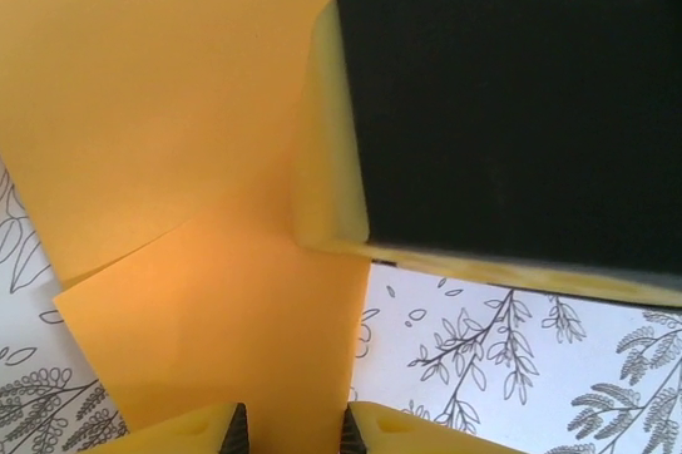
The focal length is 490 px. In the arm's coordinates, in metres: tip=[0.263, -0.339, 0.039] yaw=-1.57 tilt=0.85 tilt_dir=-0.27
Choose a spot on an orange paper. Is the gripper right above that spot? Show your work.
Orange paper: pixel (221, 312)
Where the gripper would land: (285, 423)
Error right in the image ≈ -0.013 m
Error up in the image ≈ 0.023 m
Image right, in the arm's axes = (cos(yaw), sin(yaw)) = (cos(-1.57), sin(-1.57)) = (0.001, -1.000)
Image up, in the arm's axes = (-sin(yaw), cos(yaw)) = (1.000, 0.001)
Move = error right × image right + error up × image up = -0.013 × (0.001, -1.000) + 0.023 × (1.000, 0.001) = (0.023, 0.013) m
New position = tip + move = (0.263, -0.339) + (0.023, 0.013) = (0.286, -0.326) m
Length of the move = √(0.023² + 0.013²) = 0.026 m
Lined up (within 0.02 m)? 0.026 ≥ 0.02, so no
